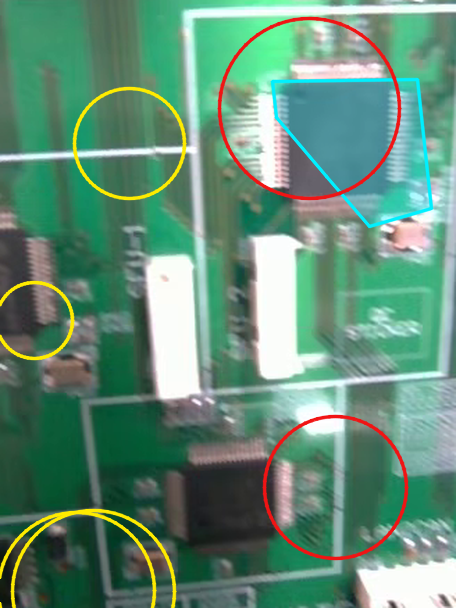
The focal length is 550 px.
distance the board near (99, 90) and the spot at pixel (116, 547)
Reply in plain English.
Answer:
The 3D distance between the board near (99, 90) and the spot at pixel (116, 547) comes to 4.7 centimeters.
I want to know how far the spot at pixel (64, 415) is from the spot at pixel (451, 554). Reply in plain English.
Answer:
The Euclidean distance from the spot at pixel (64, 415) to the spot at pixel (451, 554) measures 4.8 centimeters.
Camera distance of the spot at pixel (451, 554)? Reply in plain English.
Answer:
The spot at pixel (451, 554) sits 6.4 centimeters from the camera.
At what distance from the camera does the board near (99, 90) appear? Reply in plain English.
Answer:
Looking through the camera, the board near (99, 90) is about 4.8 centimeters away.
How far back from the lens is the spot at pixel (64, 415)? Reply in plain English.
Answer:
The spot at pixel (64, 415) is at a depth of 5.5 centimeters.
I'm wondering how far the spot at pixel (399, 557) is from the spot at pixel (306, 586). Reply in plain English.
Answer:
The distance separating the spot at pixel (306, 586) and the spot at pixel (399, 557) is roughly 1.2 centimeters.
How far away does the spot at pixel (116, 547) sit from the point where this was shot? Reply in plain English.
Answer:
The z-distance from the camera to the spot at pixel (116, 547) is 5.9 centimeters.
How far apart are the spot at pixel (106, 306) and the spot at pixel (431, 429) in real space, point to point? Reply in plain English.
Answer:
Measured in 3D, the distance from the spot at pixel (106, 306) to the spot at pixel (431, 429) is 3.8 centimeters.
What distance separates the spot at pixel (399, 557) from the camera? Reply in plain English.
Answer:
The spot at pixel (399, 557) has a depth from the camera of 6.4 centimeters.
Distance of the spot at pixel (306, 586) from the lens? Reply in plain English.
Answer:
From where the picture was taken, the spot at pixel (306, 586) is about 6.3 centimeters away.
